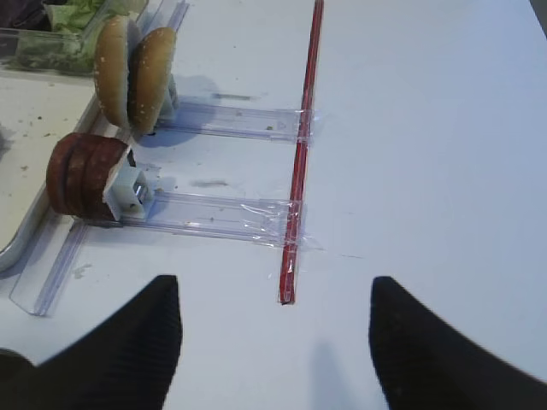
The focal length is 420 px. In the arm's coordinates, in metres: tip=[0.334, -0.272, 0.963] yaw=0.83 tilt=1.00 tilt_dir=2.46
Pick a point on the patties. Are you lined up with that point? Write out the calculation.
Patties: pixel (80, 175)
Where the gripper would land, going straight down: (293, 404)
Gap right in the picture ≈ -0.143 m
Gap up in the picture ≈ 0.134 m
Picture right, in the arm's axes = (cos(yaw), sin(yaw)) = (cos(0.83), sin(0.83)) = (0.675, 0.738)
Picture up, in the arm's axes = (-sin(yaw), cos(yaw)) = (-0.738, 0.675)
Move = gap right × picture right + gap up × picture up = -0.143 × (0.675, 0.738) + 0.134 × (-0.738, 0.675) = (-0.195, -0.015) m
New position = tip + move = (0.334, -0.272) + (-0.195, -0.015) = (0.139, -0.287) m
Length of the move = √((-0.195)² + (-0.015)²) = 0.196 m
Lined up (within 0.02 m)? 0.196 ≥ 0.02, so no
